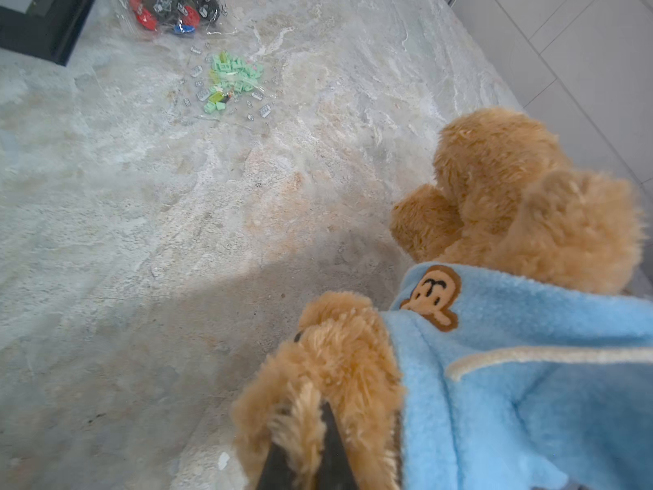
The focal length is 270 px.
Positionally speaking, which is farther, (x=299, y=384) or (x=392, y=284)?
(x=392, y=284)

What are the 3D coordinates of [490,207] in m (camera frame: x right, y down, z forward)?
(0.100, -0.021, 0.180)

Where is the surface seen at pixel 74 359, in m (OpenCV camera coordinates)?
(-0.165, 0.070, 0.162)

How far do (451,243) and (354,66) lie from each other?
13.27 inches

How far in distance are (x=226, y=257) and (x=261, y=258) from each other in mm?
30

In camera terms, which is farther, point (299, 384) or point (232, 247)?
point (232, 247)

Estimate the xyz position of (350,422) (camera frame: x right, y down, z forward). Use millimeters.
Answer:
(7, 53, 85)

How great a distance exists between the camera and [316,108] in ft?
1.162

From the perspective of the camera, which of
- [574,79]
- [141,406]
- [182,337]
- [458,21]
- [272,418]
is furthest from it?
[458,21]

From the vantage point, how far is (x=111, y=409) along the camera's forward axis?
16.0cm

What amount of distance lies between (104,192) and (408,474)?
0.266m

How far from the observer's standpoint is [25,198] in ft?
0.615

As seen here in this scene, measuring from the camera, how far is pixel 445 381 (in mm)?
108

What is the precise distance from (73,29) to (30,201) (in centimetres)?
17.9

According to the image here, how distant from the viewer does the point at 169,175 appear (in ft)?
0.786

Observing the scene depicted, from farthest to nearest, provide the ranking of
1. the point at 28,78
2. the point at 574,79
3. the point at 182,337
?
the point at 574,79 > the point at 28,78 > the point at 182,337

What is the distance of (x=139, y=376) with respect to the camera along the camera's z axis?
173 mm

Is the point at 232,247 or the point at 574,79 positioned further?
the point at 574,79

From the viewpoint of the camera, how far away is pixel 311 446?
0.218ft

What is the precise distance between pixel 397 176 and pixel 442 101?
209mm

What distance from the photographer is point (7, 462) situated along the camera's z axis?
0.132m

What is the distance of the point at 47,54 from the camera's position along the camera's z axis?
23.2 centimetres

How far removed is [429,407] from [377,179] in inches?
10.97
